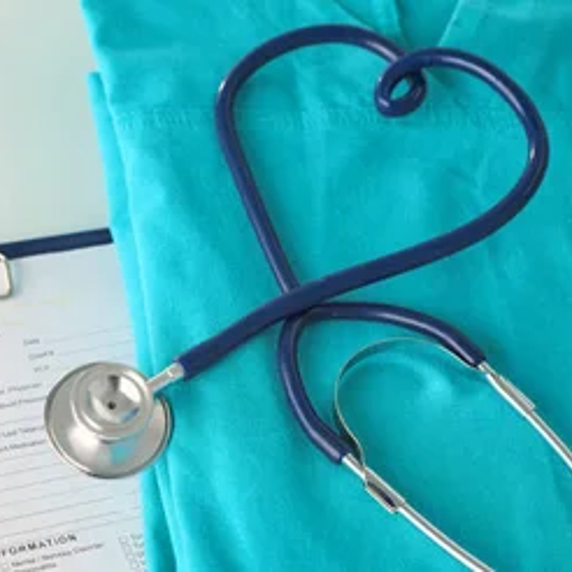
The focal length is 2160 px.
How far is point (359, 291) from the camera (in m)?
0.83
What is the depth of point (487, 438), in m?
0.82
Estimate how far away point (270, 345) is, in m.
0.81
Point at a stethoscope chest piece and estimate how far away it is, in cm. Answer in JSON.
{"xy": [108, 419], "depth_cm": 77.5}
